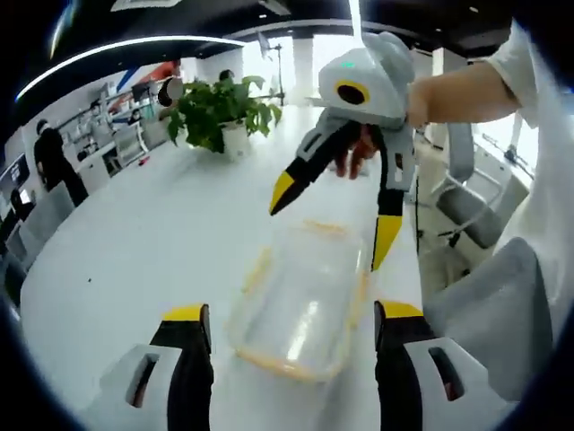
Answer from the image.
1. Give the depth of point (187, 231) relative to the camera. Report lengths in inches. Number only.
13.1
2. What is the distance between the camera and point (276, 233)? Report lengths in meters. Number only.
0.331
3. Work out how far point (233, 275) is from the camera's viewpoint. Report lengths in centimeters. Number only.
26.4
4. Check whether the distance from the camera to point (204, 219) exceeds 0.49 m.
no
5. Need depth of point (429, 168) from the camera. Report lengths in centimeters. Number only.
231.4
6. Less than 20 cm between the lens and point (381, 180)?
yes
